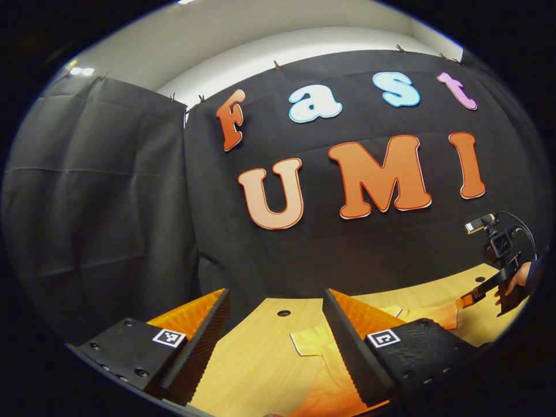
Please compare the shirt near [311, 341] and the spot at pixel [234, 252] and say which is nearer to the camera.
The shirt near [311, 341]

Compare the depth of the spot at pixel [145, 126] and the spot at pixel [211, 341]; which is closer to the camera?
The spot at pixel [211, 341]

which of the spot at pixel [175, 201] and the spot at pixel [216, 323] does the camera see from farther away
The spot at pixel [175, 201]

Calculate the distance from the shirt near [311, 341] to the spot at pixel [175, 201].
91.7 centimeters

Let me know whether the spot at pixel [196, 277] is farther from the camera than 200 centimeters. Yes or no?
No

how far away is the spot at pixel [138, 154] from the camera in this shot
70.1 centimeters

In three-dimensional space, how far apart are the spot at pixel [216, 323] and the spot at pixel [211, 341]?
1.8 centimeters

